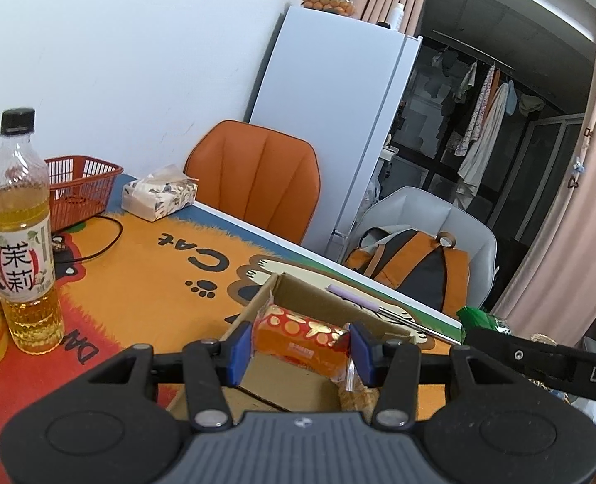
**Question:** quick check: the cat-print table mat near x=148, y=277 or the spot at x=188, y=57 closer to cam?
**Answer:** cat-print table mat near x=148, y=277

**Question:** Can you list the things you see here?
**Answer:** There is a bottle of yellow liquid, a reddish-brown basket, a tissue pack, a cardboard box, a red-and-gold wrapped item, an orange chair, a grey chair, a backpack, a tall white cabinet or fridge, hanging laundry and a pink curtain.

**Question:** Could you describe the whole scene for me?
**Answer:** A gripper reaches over a brightly colored table, with its blue tips on either side of a shiny red-and-gold package above an open cardboard box. A bottle, a basket and a pack of tissues sit on the left side of the table. Behind it are an orange chair, a grey chair with a black and orange backpack, a tall white appliance or cabinet, and clothes hanging in a darker area beyond.

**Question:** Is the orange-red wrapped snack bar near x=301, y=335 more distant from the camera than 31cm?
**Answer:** no

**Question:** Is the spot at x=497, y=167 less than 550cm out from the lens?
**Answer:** yes

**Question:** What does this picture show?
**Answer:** A black gripper with blue fingertips is at a red-and-gold wrapped item over an open cardboard box on a table with a colorful cat-print cover.

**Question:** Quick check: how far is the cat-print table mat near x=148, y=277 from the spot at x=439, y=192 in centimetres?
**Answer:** 328.0

